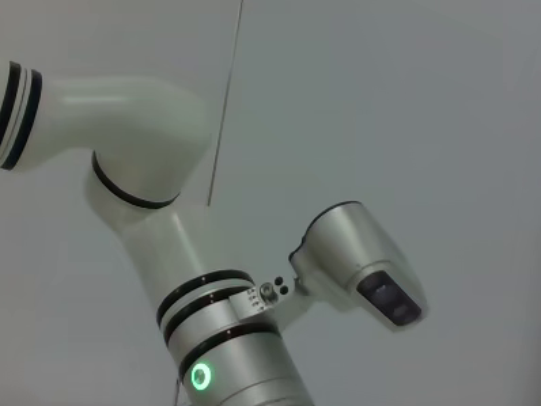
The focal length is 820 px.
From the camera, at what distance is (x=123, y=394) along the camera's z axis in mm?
750

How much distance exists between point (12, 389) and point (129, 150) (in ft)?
1.224

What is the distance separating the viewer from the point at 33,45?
704 mm

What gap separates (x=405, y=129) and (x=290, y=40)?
0.137 m

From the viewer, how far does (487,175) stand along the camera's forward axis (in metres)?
0.804

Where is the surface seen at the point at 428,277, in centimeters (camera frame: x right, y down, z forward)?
(15.4, 7.3, 80.3)

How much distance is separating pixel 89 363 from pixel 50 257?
10.4 cm

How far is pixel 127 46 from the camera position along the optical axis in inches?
28.31

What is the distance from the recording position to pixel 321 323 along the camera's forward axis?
78.5 cm

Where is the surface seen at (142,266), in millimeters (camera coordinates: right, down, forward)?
(-77, 38, 487)

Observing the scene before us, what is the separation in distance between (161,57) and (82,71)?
0.069m

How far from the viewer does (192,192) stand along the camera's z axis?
0.742 m

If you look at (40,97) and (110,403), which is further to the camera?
(110,403)

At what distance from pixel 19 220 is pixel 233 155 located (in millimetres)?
196

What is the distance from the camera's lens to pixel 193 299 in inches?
18.15

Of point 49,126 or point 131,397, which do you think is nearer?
point 49,126

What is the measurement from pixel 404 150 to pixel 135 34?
0.880 feet

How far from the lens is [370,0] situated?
0.761 metres

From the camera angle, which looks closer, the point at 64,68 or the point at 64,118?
the point at 64,118

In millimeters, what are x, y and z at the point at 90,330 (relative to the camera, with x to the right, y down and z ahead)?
(-163, 116, 737)

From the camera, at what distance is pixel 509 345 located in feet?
2.720
